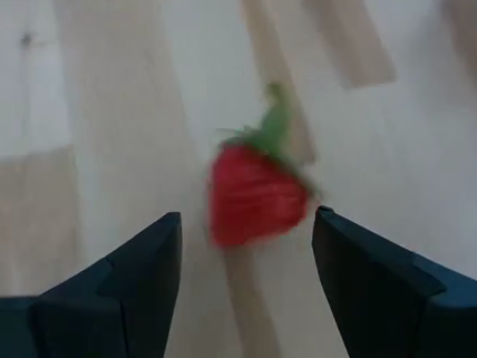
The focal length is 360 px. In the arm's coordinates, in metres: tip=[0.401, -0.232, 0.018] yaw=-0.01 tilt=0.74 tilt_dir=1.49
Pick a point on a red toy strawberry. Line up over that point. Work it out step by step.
Red toy strawberry: pixel (261, 192)
Spot straight below the gripper: (244, 227)
Gap right in the picture ≈ 0.005 m
Gap up in the picture ≈ 0.009 m
Picture right, in the arm's axes = (cos(yaw), sin(yaw)) = (cos(-0.01), sin(-0.01)) = (1.000, -0.010)
Picture up, in the arm's axes = (-sin(yaw), cos(yaw)) = (0.010, 1.000)
Move = gap right × picture right + gap up × picture up = 0.005 × (1.000, -0.010) + 0.009 × (0.010, 1.000) = (0.005, 0.009) m
Target = tip + move = (0.401, -0.232) + (0.005, 0.009) = (0.406, -0.223) m
Length of the move = √(0.005² + 0.009²) = 0.010 m
Lined up before the move (within 0.02 m)? 0.010 < 0.02, so yes
